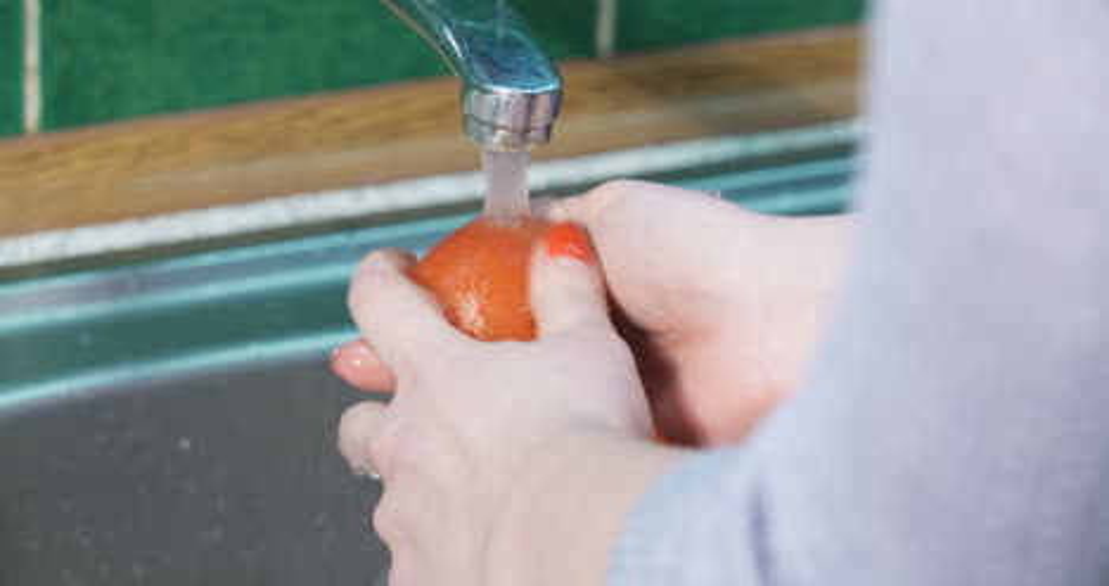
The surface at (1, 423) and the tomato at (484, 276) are 31.2 centimetres apart.
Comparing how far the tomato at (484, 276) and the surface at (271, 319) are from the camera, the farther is the surface at (271, 319).
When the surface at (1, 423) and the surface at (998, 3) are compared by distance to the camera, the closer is the surface at (998, 3).
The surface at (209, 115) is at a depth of 126.6 centimetres.
